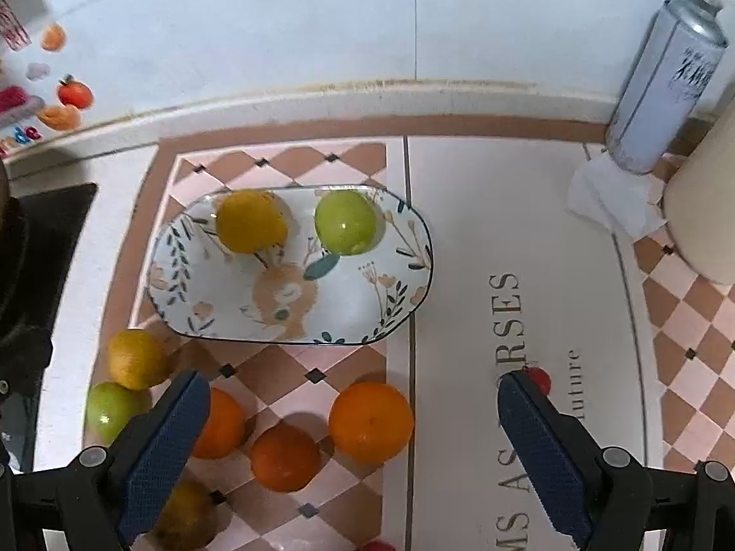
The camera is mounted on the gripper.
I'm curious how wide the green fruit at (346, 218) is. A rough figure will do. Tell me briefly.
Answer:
Approximately 55 mm.
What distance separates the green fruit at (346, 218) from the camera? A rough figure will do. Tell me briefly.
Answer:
Looks like 341 mm.
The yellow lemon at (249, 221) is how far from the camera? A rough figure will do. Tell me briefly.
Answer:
About 345 mm from the camera.
